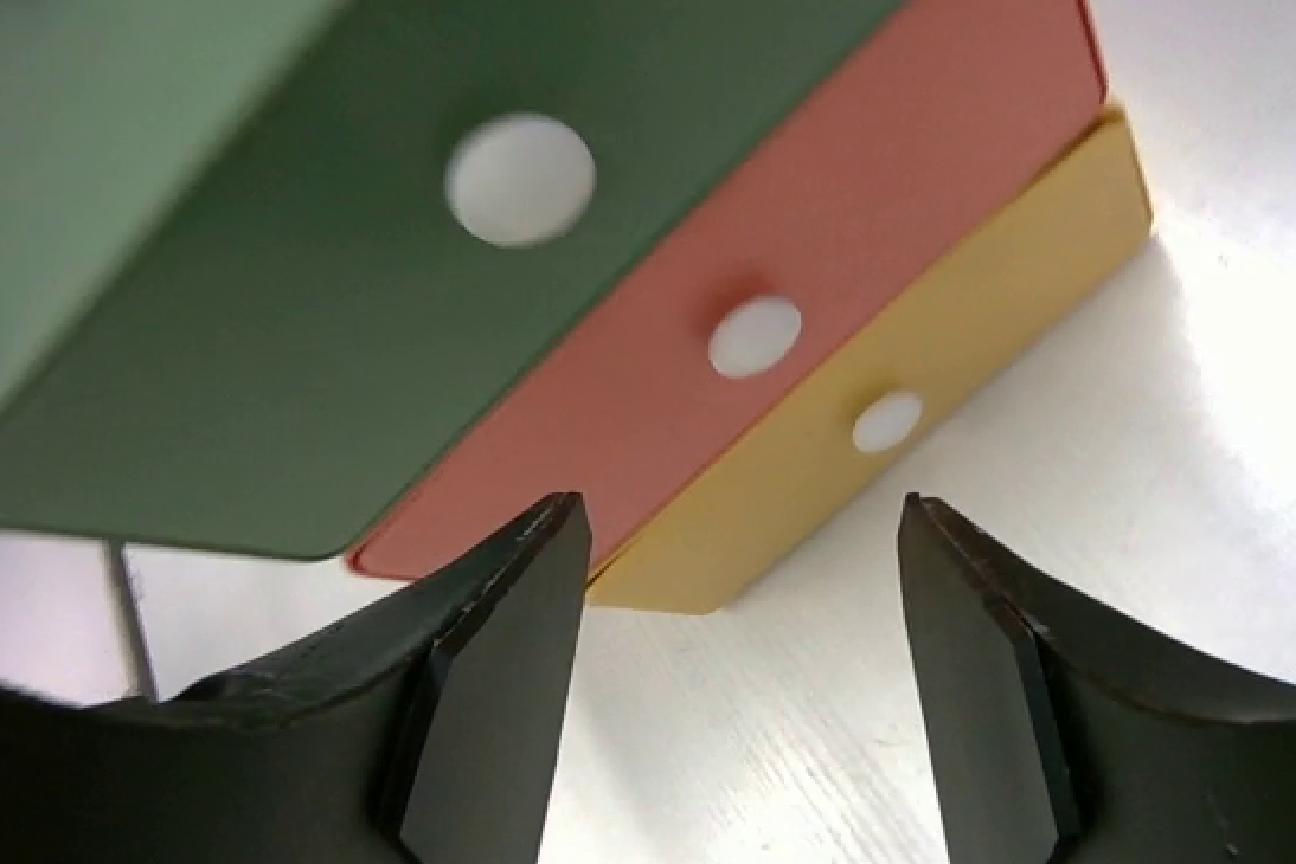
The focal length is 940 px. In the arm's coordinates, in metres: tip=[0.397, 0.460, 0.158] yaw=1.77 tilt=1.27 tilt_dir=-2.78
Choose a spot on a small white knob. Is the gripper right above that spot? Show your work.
Small white knob: pixel (522, 173)
Spot straight below the gripper: (986, 617)
Gap right in the image: about -0.014 m
Gap up in the image: about 0.046 m
Image right, in the arm's axes = (cos(yaw), sin(yaw)) = (cos(1.77), sin(1.77)) = (-0.198, 0.980)
Image up, in the arm's axes = (-sin(yaw), cos(yaw)) = (-0.980, -0.198)
Move = gap right * image right + gap up * image up = -0.014 * (-0.198, 0.980) + 0.046 * (-0.980, -0.198) = (-0.042, -0.023) m
Goal = tip + move = (0.397, 0.460) + (-0.042, -0.023) = (0.355, 0.437) m
Distance to move = sqrt((-0.042)^2 + (-0.023)^2) = 0.048 m
Lined up (within 0.02 m)? 0.048 >= 0.02, so no
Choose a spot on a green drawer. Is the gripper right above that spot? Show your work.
Green drawer: pixel (259, 20)
Spot straight below the gripper: (986, 617)
Gap right in the image: about -0.038 m
Gap up in the image: about 0.061 m
Image right, in the arm's axes = (cos(yaw), sin(yaw)) = (cos(1.77), sin(1.77)) = (-0.198, 0.980)
Image up, in the arm's axes = (-sin(yaw), cos(yaw)) = (-0.980, -0.198)
Move = gap right * image right + gap up * image up = -0.038 * (-0.198, 0.980) + 0.061 * (-0.980, -0.198) = (-0.052, -0.049) m
Goal = tip + move = (0.397, 0.460) + (-0.052, -0.049) = (0.345, 0.411) m
Distance to move = sqrt((-0.052)^2 + (-0.049)^2) = 0.071 m
Lined up (within 0.02 m)? 0.071 >= 0.02, so no
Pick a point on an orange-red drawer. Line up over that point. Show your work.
Orange-red drawer: pixel (979, 79)
Spot straight below the gripper: (986, 617)
Gap right in the image: about 0.040 m
Gap up in the image: about 0.089 m
Image right, in the arm's axes = (cos(yaw), sin(yaw)) = (cos(1.77), sin(1.77)) = (-0.198, 0.980)
Image up, in the arm's axes = (-sin(yaw), cos(yaw)) = (-0.980, -0.198)
Move = gap right * image right + gap up * image up = 0.040 * (-0.198, 0.980) + 0.089 * (-0.980, -0.198) = (-0.095, 0.022) m
Goal = tip + move = (0.397, 0.460) + (-0.095, 0.022) = (0.302, 0.482) m
Distance to move = sqrt((-0.095)^2 + 0.022^2) = 0.098 m
Lined up already (within 0.02 m)? 0.098 >= 0.02, so no
